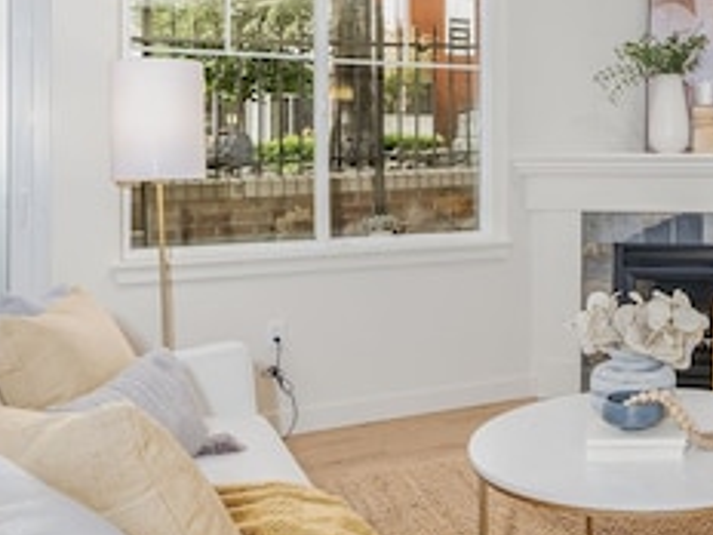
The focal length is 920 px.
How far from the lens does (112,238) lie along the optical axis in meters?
3.93

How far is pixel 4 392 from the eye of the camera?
7.86ft

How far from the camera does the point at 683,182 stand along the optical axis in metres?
4.04

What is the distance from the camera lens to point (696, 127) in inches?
163

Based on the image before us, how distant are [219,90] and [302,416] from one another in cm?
143

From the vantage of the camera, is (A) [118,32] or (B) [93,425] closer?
(B) [93,425]

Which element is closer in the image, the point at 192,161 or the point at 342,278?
the point at 192,161

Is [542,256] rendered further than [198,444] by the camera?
Yes

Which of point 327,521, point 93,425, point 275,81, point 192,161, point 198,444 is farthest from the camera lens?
point 275,81

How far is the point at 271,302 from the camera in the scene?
414 cm

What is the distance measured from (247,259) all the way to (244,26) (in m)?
0.99

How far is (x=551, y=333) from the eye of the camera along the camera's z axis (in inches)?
172

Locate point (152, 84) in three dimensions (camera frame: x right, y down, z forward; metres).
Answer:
(-0.66, -0.63, 3.39)

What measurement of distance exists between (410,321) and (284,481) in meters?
2.13

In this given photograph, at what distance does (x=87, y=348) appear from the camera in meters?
2.53

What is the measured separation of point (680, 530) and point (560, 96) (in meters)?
2.28

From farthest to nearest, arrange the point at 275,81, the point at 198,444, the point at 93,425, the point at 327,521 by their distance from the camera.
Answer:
the point at 275,81 > the point at 198,444 > the point at 327,521 > the point at 93,425

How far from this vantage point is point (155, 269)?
155 inches

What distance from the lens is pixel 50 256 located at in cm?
390

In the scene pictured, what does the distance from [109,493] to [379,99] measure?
316 centimetres

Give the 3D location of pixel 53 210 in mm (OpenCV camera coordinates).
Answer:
(-1084, -229, 3862)

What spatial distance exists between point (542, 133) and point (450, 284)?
85cm

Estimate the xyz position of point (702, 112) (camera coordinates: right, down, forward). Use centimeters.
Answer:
(164, -74, 413)
